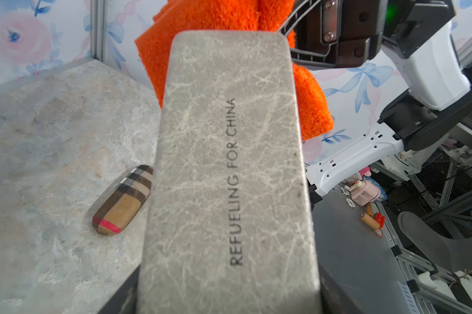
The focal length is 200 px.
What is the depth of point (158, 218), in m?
0.074
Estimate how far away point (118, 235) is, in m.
0.374
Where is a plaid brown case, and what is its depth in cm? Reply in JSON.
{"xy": [118, 210], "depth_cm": 36.8}
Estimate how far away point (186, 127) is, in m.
0.087
